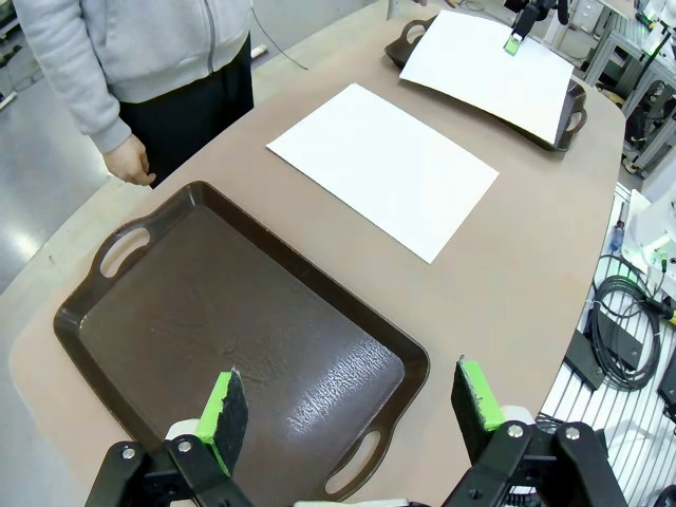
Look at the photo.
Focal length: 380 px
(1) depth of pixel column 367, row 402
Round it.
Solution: It's 0.40 metres away.
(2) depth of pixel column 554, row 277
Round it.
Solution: It's 0.48 metres away.
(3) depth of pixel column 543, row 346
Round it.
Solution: It's 0.44 metres away.
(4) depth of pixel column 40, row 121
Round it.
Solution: It's 1.84 metres away.
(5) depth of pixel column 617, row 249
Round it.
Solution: It's 0.67 metres away.
